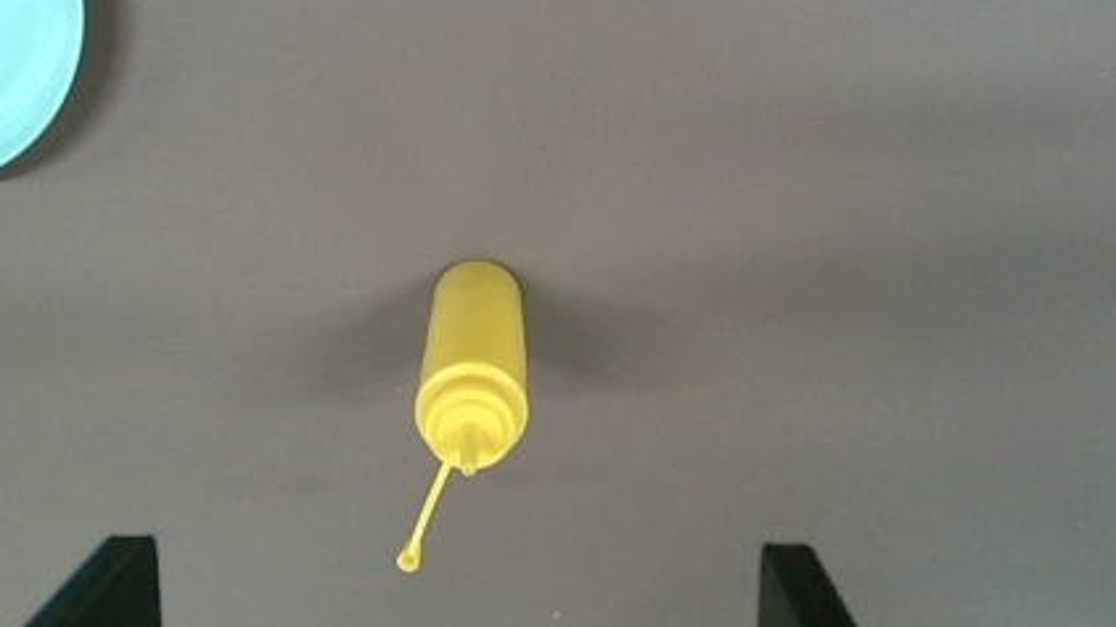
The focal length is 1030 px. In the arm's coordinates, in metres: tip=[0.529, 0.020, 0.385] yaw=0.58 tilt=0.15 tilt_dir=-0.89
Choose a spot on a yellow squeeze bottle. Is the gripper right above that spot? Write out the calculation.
Yellow squeeze bottle: at (472, 392)
Spot straight below the gripper: (494, 115)
Offset right in the picture ~ -0.010 m
Offset up in the picture ~ -0.086 m
Picture right, in the arm's axes = (cos(yaw), sin(yaw)) = (cos(0.58), sin(0.58)) = (0.836, 0.548)
Picture up, in the arm's axes = (-sin(yaw), cos(yaw)) = (-0.548, 0.836)
Move = offset right * picture right + offset up * picture up = -0.010 * (0.836, 0.548) + (-0.086) * (-0.548, 0.836) = (0.039, -0.077) m
New position = tip + move = (0.529, 0.020) + (0.039, -0.077) = (0.568, -0.057) m
Length of the move = sqrt(0.039**2 + (-0.077)**2) = 0.086 m
Lined up (within 0.02 m)? 0.086 >= 0.02, so no
